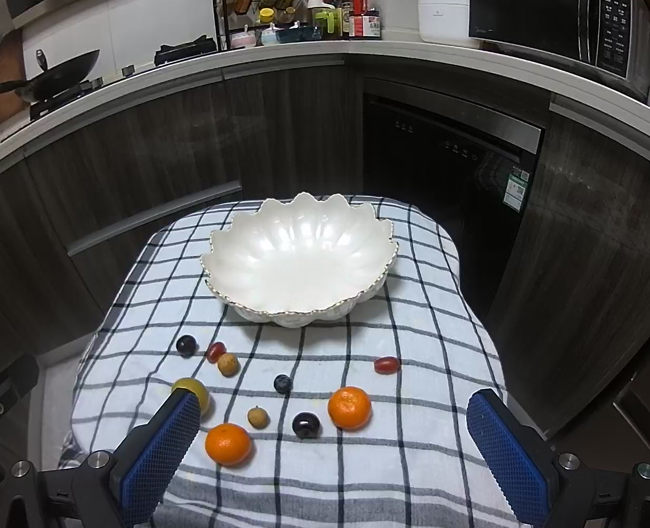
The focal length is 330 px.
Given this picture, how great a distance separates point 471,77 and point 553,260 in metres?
0.387

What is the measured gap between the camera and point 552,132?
41.6 cm

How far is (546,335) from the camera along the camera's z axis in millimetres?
551

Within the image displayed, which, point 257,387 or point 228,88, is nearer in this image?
point 257,387

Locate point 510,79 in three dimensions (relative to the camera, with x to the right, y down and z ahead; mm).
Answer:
(326, -340, 446)

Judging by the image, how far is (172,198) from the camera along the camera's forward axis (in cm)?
86.0

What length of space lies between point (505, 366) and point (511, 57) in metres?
0.688

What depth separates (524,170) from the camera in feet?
1.647

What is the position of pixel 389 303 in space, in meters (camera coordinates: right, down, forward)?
(0.089, 0.054, 0.441)

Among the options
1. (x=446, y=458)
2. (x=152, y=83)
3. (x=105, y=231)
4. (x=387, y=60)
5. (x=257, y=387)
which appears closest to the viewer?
(x=446, y=458)

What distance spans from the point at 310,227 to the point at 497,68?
447mm

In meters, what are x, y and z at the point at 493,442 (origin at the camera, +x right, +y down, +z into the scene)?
(0.052, 0.054, 0.079)

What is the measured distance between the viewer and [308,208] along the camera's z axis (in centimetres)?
56.6

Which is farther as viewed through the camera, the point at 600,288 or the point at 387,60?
the point at 387,60

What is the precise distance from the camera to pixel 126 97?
0.631 m

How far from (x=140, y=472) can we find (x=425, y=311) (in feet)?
1.328

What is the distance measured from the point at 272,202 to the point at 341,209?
121mm

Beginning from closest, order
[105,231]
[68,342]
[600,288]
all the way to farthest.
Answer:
[600,288] < [105,231] < [68,342]

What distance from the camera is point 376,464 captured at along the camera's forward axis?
0.266 m

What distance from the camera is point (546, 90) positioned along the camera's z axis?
38.8 centimetres

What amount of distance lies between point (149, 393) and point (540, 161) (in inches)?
27.46

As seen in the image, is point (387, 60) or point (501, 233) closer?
point (501, 233)

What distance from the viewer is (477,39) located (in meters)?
0.635
